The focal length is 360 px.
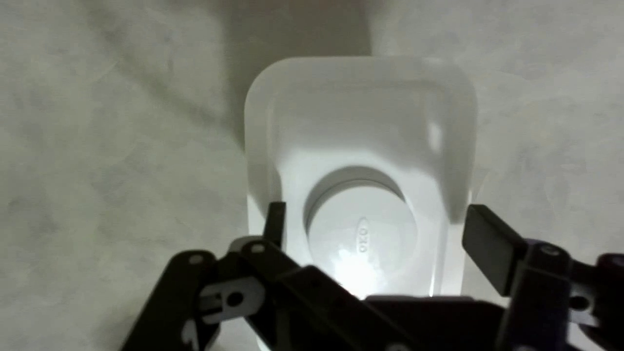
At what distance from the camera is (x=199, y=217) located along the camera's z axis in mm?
341

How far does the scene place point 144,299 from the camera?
14.22 inches

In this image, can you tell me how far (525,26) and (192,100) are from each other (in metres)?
0.295

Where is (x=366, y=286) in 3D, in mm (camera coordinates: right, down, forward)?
(27, 54, 176)

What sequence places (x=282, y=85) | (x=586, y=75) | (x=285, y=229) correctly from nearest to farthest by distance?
(x=285, y=229), (x=282, y=85), (x=586, y=75)

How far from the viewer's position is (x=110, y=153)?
0.324m

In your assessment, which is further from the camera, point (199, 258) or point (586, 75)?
point (586, 75)

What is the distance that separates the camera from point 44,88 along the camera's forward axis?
0.309m

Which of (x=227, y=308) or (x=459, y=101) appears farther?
(x=459, y=101)

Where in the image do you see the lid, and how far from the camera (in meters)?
[360,117], 0.160 meters

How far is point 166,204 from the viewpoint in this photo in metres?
0.337

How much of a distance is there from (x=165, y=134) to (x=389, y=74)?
0.233m

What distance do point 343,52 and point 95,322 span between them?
362mm

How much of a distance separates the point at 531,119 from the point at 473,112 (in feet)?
0.689

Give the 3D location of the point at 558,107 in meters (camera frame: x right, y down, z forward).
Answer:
(0.223, -0.063, 0.325)

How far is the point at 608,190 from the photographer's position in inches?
13.63

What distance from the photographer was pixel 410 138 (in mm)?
162

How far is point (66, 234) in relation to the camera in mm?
342
